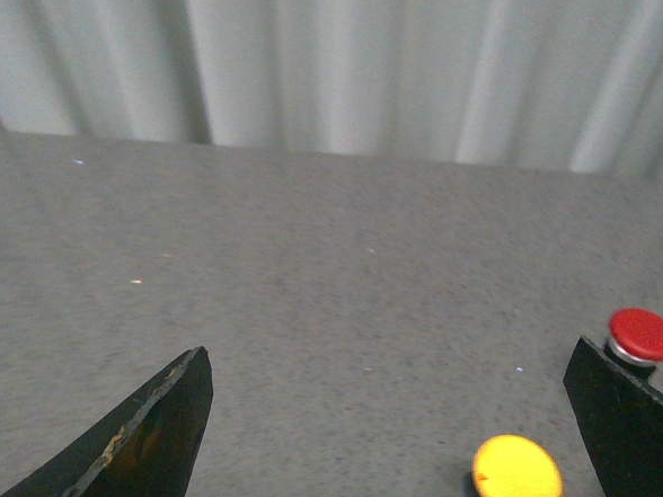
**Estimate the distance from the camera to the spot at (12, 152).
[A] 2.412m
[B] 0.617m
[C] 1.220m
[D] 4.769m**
B

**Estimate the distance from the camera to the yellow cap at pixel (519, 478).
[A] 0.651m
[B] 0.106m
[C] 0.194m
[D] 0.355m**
C

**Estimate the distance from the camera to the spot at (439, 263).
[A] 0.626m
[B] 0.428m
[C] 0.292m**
B

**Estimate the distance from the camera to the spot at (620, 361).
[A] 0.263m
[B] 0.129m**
A

